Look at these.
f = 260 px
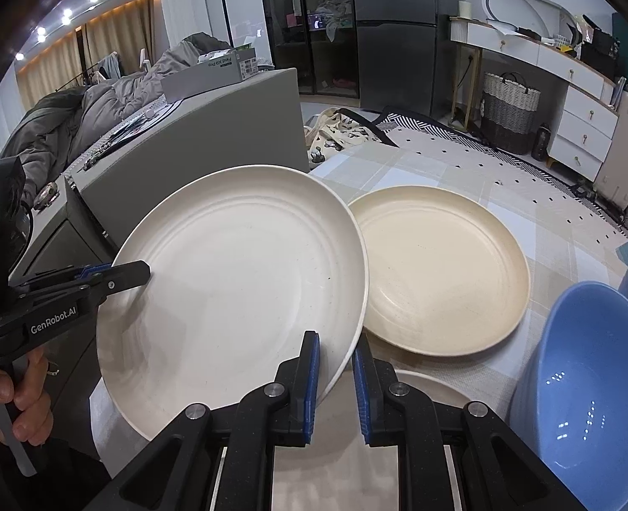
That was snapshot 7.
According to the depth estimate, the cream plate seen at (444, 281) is 9.0 inches from the camera.
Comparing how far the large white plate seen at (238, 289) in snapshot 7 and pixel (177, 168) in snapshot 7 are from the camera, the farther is pixel (177, 168) in snapshot 7.
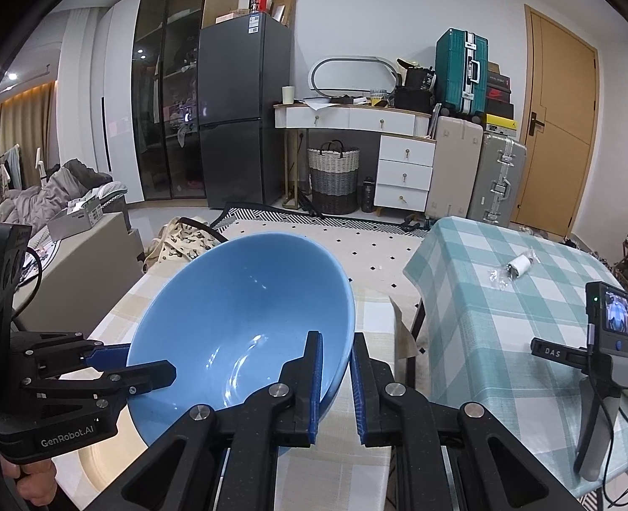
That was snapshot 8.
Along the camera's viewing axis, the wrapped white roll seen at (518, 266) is 15.5 inches out.
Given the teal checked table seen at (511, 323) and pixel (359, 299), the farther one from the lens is pixel (359, 299).
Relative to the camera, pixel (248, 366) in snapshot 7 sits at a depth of 5.7 inches.
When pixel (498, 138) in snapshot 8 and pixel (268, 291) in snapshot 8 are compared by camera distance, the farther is pixel (498, 138) in snapshot 8.
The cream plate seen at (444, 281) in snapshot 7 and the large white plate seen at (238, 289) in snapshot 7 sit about 7.4 inches from each other.
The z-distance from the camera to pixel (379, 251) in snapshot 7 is 10.4 inches.
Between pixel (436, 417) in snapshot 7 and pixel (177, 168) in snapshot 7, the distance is 17.9 inches.
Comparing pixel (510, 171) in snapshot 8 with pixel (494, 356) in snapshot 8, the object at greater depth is pixel (510, 171) in snapshot 8.
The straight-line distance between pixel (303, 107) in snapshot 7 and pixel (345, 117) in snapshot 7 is 35.5 inches.
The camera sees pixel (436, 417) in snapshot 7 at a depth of 2.3 inches.
